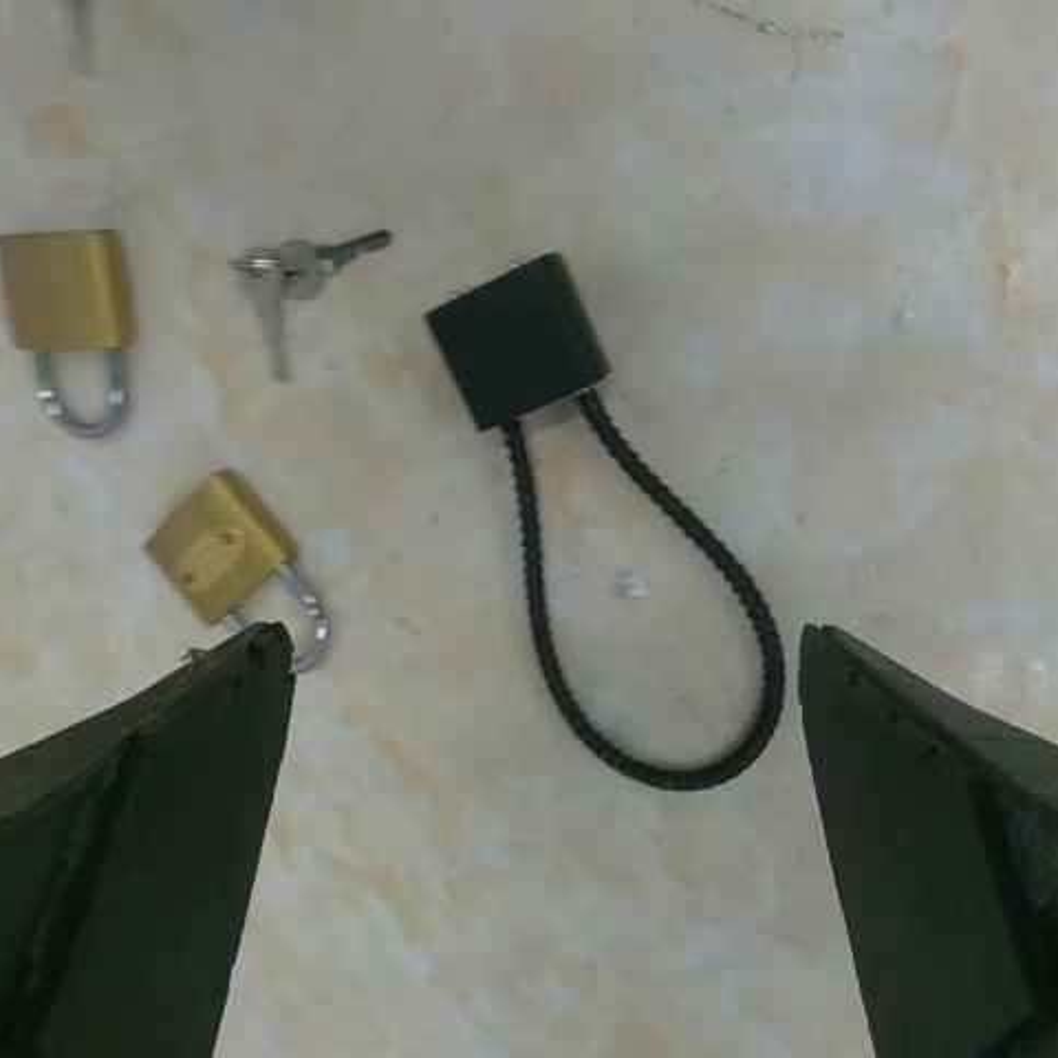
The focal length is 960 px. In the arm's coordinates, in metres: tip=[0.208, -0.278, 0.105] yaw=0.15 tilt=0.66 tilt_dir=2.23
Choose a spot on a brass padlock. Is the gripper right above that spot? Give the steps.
Brass padlock: pixel (219, 545)
Going straight down, the gripper lands at: (673, 508)
Gap right in the image ≈ -0.123 m
Gap up in the image ≈ -0.021 m
Image right, in the arm's axes = (cos(yaw), sin(yaw)) = (cos(0.15), sin(0.15)) = (0.989, 0.149)
Image up, in the arm's axes = (-sin(yaw), cos(yaw)) = (-0.149, 0.989)
Move = gap right · image right + gap up · image up = -0.123 · (0.989, 0.149) + (-0.021) · (-0.149, 0.989) = (-0.119, -0.039) m
Goal = tip + move = (0.208, -0.278) + (-0.119, -0.039) = (0.089, -0.317) m
Length of the move = √((-0.119)² + (-0.039)²) = 0.125 m
Lined up (within 0.02 m)? 0.125 ≥ 0.02, so no
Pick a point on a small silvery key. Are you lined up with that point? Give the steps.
Small silvery key: pixel (283, 274)
Going straight down, the gripper lands at: (673, 508)
Gap right in the image ≈ -0.105 m
Gap up in the image ≈ 0.051 m
Image right, in the arm's axes = (cos(yaw), sin(yaw)) = (cos(0.15), sin(0.15)) = (0.989, 0.149)
Image up, in the arm's axes = (-sin(yaw), cos(yaw)) = (-0.149, 0.989)
Move = gap right · image right + gap up · image up = -0.105 · (0.989, 0.149) + 0.051 · (-0.149, 0.989) = (-0.111, 0.035) m
Goal = tip + move = (0.208, -0.278) + (-0.111, 0.035) = (0.097, -0.243) m
Length of the move = √((-0.111)² + 0.035²) = 0.116 m
Lined up (within 0.02 m)? 0.116 ≥ 0.02, so no
